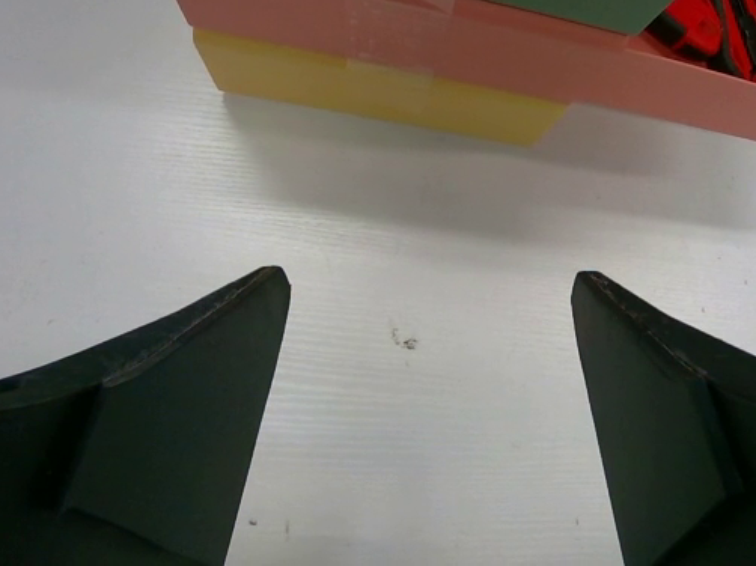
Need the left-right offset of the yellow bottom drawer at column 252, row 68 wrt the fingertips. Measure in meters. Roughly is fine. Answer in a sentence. The off-center distance of the yellow bottom drawer at column 252, row 68 from the gripper centerline is 0.10 meters to the left.
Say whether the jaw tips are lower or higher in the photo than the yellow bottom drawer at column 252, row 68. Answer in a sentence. The jaw tips are lower in the photo.
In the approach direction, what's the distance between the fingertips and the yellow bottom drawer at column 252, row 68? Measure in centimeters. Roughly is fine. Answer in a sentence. In the gripper's forward direction, the gap from the tips to the yellow bottom drawer at column 252, row 68 measures 18 centimeters.
